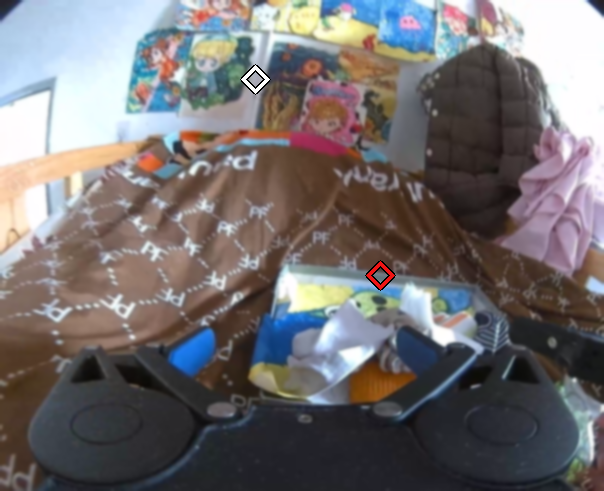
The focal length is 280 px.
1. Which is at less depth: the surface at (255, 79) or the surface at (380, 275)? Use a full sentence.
Between the surface at (255, 79) and the surface at (380, 275), the one more in the foreground is the surface at (380, 275).
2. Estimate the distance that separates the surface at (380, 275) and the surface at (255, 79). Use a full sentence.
The distance separating the surface at (380, 275) and the surface at (255, 79) is roughly 90.0 cm.
